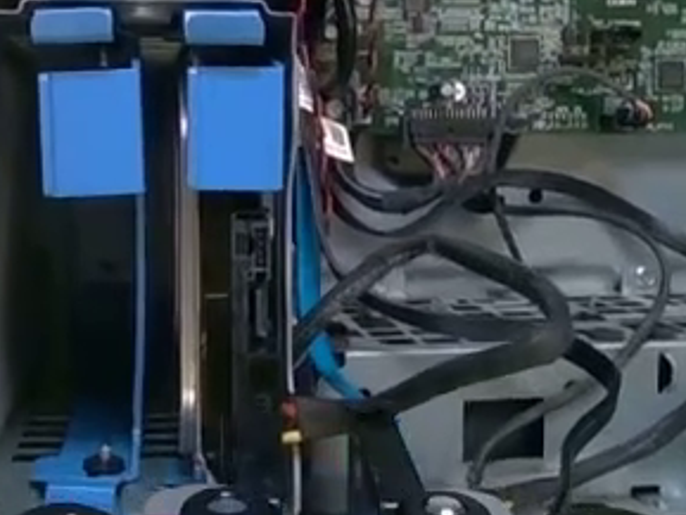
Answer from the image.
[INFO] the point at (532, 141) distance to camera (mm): 361
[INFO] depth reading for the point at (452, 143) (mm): 342
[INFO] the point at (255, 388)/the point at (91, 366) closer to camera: point at (255, 388)
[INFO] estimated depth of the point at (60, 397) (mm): 295
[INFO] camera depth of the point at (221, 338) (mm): 203
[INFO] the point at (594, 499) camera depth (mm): 282
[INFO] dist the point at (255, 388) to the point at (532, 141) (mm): 199
